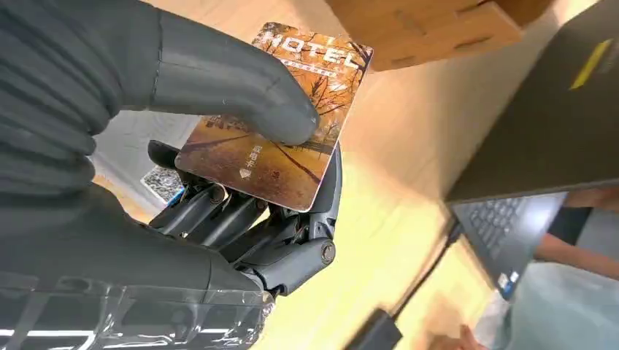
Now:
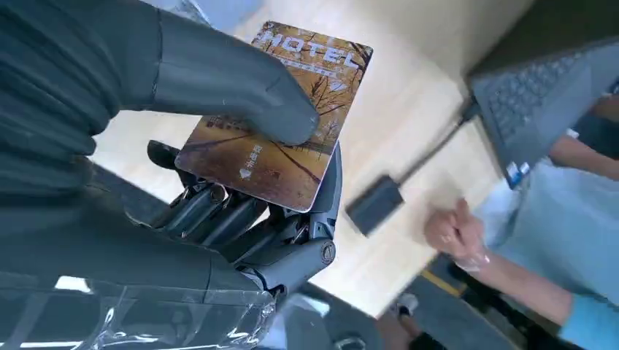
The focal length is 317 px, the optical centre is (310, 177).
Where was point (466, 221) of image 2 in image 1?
[472, 349]
